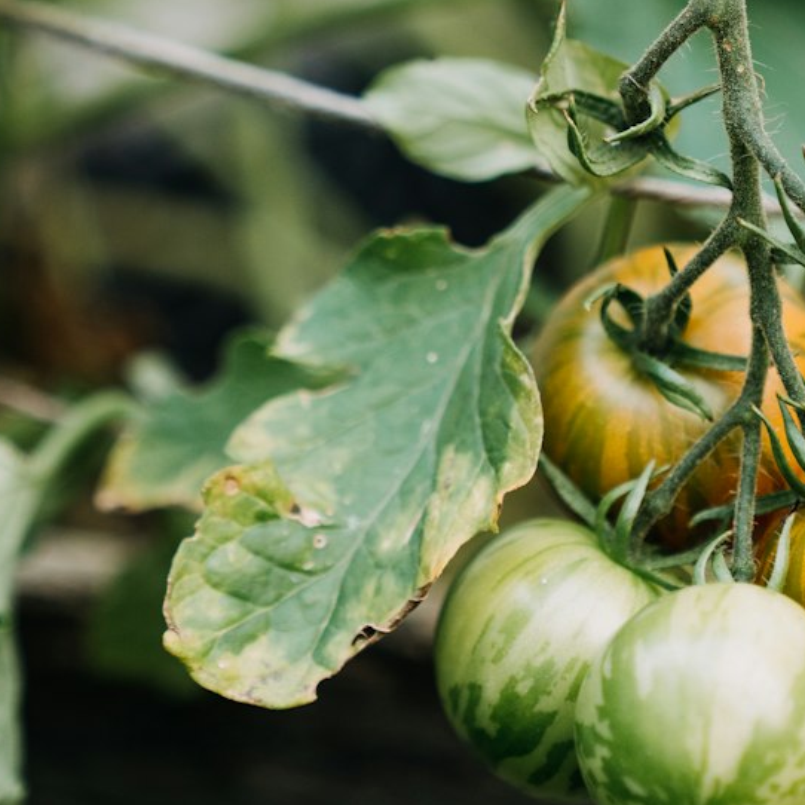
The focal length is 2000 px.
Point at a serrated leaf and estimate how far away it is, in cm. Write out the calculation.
Position in the image: (364, 462)
Opposite edges: (217, 689), (556, 190)
Apparent span = √((556 − 217)² + (689 − 190)²) = 603 px
Actual span ≈ 9.6 cm
Distance = focal length × actual span / apparent span = 2000 × 9.6 / 603 = 31.8 cm
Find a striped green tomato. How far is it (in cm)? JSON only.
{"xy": [722, 727], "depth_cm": 26.1}
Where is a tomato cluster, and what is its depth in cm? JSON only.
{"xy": [740, 654], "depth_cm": 26.4}
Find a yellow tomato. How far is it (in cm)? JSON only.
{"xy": [634, 404], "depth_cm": 30.9}
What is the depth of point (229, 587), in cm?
31.0
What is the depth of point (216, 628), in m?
0.306
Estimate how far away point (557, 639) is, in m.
0.288
